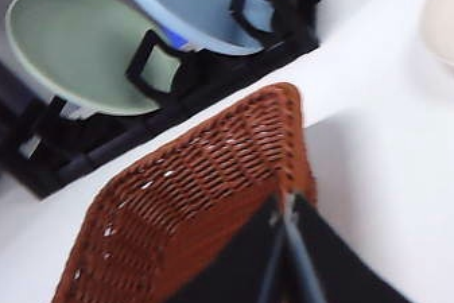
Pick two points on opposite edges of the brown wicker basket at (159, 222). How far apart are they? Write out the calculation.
True span ≈ 20.1 cm
Opposite edges: (53, 296), (301, 131)
Span in pixels = √((301 - 53)² + (296 - 131)²) = 298 px
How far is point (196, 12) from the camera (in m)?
0.62
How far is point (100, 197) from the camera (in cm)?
48.2
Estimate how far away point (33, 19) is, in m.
0.68
